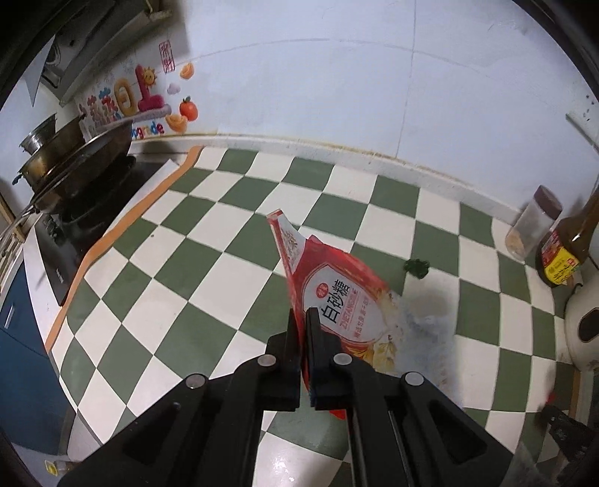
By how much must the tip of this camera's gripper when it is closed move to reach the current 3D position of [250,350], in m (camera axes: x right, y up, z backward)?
(-0.060, -0.075, -0.112)

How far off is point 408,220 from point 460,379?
0.875 feet

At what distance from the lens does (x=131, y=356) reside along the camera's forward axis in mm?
225

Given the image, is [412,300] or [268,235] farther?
[268,235]

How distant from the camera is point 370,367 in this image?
0.072 metres

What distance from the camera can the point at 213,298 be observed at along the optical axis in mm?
286

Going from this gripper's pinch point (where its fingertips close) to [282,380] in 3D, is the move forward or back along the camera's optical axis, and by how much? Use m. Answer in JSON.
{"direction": "back", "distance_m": 0.058}

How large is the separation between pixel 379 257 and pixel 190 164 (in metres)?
0.494

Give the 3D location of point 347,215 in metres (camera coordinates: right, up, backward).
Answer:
(0.072, 0.062, -0.374)

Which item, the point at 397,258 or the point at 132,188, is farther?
the point at 132,188

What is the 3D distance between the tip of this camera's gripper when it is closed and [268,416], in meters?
0.152

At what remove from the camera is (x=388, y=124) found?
13.66 inches

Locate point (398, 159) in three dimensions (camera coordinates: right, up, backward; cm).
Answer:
(18.3, 18.2, -39.4)

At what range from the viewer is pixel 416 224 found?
1.175 feet

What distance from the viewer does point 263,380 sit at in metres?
0.071

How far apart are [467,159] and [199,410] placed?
48.2 cm

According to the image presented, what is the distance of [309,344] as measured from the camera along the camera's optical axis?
0.295 feet

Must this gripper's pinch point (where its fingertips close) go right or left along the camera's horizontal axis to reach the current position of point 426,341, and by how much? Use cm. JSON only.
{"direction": "right", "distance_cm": 14.7}

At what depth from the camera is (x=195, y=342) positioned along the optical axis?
246 millimetres

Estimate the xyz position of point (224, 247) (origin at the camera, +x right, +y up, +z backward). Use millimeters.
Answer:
(-121, 10, -342)

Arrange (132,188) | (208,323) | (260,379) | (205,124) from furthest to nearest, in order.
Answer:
(205,124) → (132,188) → (208,323) → (260,379)

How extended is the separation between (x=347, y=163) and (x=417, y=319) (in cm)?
32.7

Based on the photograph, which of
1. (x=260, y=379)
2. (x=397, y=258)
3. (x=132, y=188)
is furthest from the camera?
(x=132, y=188)

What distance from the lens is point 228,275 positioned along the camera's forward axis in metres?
0.308

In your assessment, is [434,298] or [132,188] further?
[132,188]

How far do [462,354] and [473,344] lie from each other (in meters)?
0.026

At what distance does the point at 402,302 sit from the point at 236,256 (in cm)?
23.9
